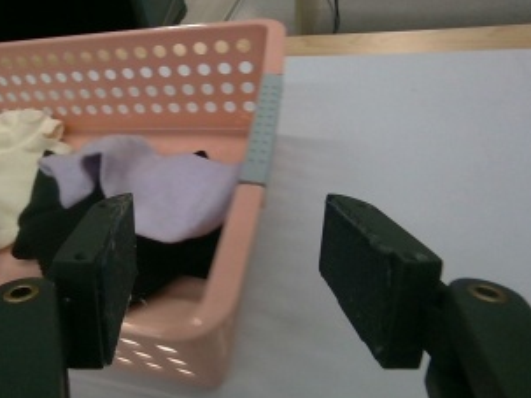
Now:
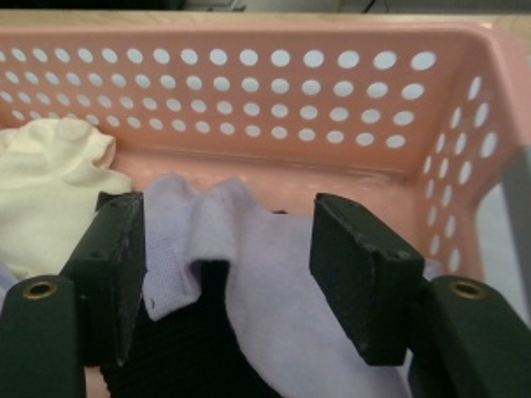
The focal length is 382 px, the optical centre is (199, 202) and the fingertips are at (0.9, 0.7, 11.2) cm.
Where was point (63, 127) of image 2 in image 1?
[25, 114]
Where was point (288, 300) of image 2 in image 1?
[154, 193]
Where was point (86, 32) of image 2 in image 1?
[37, 43]
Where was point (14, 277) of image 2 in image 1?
out of view
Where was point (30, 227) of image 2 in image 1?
out of view
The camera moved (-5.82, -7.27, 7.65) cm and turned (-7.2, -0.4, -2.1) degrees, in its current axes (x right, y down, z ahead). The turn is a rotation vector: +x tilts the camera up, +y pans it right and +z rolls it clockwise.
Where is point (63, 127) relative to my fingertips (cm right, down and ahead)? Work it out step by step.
Same point in image 1: (25, 114)
Lens distortion: small
Without the rotation = (25, 114) rotated by (7.2, 0.4, 2.1) degrees = (26, 55)
Shift in y = 55 - 127 = -72 px
Pixels from centre = 55 - 202 = -147 px
Depth = (focal length * move down - pixels from centre * move ahead) / shift = (382 * (-7.27) - (-147) * 7.65) / (-72) = (-2777.14 - (-1124.55)) / (-72) = -1652.59 / (-72) = 23.0 cm
Right of the camera = (x - centre x) * depth / focal length = (63 - 199) * 23.0 / 382 = -8.2 cm
Down from the camera = (y - centre y) * depth / focal length = (127 - 202) * 23.0 / 382 = -4.5 cm
From the fingertips = (right, down, depth) - fingertips = (-8.2, -4.5, 23.0) - (0.9, 0.7, 11.2) = (-9.1, -5.2, 11.8) cm
Would closing now pinch that exact spot? no
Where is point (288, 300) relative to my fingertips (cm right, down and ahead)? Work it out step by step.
Same point in image 1: (154, 193)
Lens distortion: small
Without the rotation = (154, 193) rotated by (7.2, 0.4, 2.1) degrees = (157, 143)
Shift in y = 143 - 300 = -157 px
Pixels from centre = 143 - 202 = -59 px
Depth = (focal length * move down - pixels from centre * move ahead) / shift = (382 * (-7.27) - (-59) * 7.65) / (-157) = (-2777.14 - (-451.35)) / (-157) = -2325.79 / (-157) = 14.8 cm
Right of the camera = (x - centre x) * depth / focal length = (288 - 199) * 14.8 / 382 = 3.4 cm
Down from the camera = (y - centre y) * depth / focal length = (300 - 202) * 14.8 / 382 = 3.8 cm
From the fingertips = (right, down, depth) - fingertips = (3.4, 3.8, 14.8) - (0.9, 0.7, 11.2) = (2.5, 3.1, 3.6) cm
Would closing now pinch that exact spot? no
